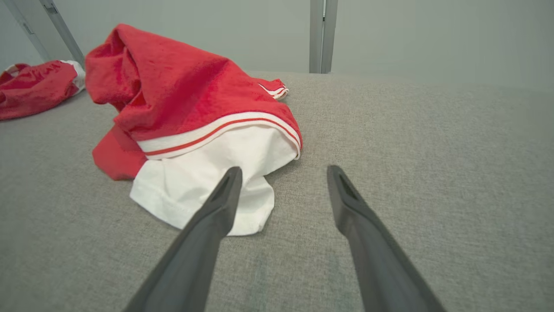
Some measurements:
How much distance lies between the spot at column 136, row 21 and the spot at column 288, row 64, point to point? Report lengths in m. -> 0.567m
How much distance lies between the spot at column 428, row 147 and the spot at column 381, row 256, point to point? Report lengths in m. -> 0.192m
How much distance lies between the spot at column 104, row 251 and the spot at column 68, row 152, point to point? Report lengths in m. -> 0.163m
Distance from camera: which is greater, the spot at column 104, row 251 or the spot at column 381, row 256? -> The spot at column 104, row 251
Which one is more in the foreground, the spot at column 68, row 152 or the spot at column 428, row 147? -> The spot at column 428, row 147
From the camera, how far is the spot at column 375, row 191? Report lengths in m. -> 0.176m
